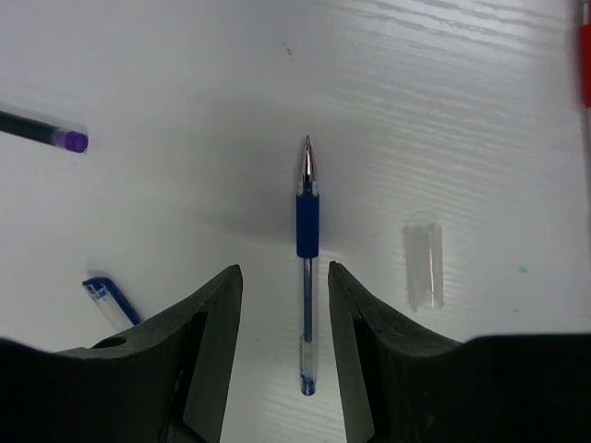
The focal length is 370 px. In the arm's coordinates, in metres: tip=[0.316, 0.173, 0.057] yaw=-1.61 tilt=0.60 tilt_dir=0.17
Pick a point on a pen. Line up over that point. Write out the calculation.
Pen: pixel (307, 198)
Going straight down, the gripper lands at: (294, 248)
Offset right in the picture ≈ 0.007 m
Offset up in the picture ≈ 0.025 m
Picture right, in the arm's axes = (cos(yaw), sin(yaw)) = (cos(-1.61), sin(-1.61)) = (-0.039, -0.999)
Picture up, in the arm's axes = (-sin(yaw), cos(yaw)) = (0.999, -0.039)
Move = offset right * picture right + offset up * picture up = 0.007 * (-0.039, -0.999) + 0.025 * (0.999, -0.039) = (0.025, -0.008) m
Goal = tip + move = (0.316, 0.173) + (0.025, -0.008) = (0.341, 0.165) m
Distance to move = sqrt(0.025^2 + (-0.008)^2) = 0.026 m
Lined up before the move (within 0.02 m)? 0.026 >= 0.02, so no
